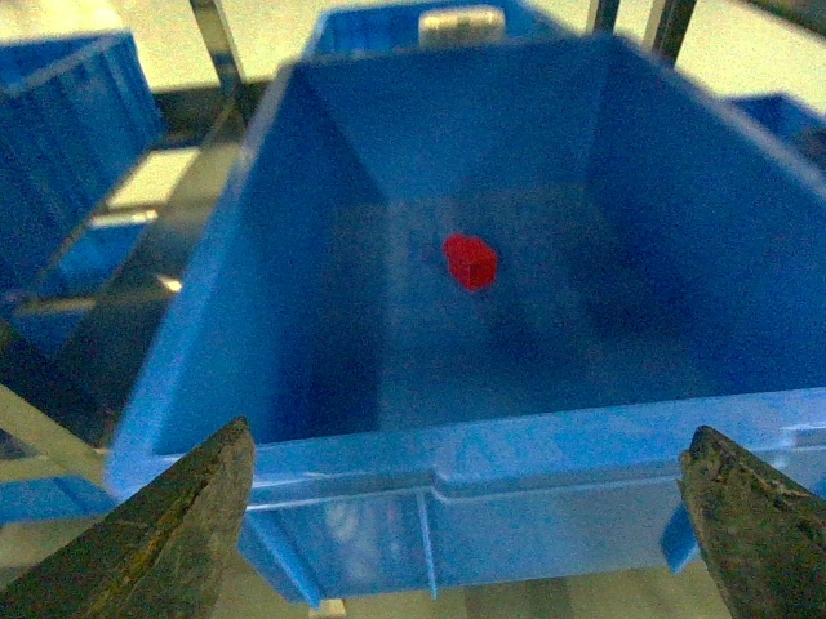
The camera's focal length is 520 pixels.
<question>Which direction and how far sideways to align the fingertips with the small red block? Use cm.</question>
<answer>right 2.9</answer>
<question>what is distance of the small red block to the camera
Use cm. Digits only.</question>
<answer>49.0</answer>
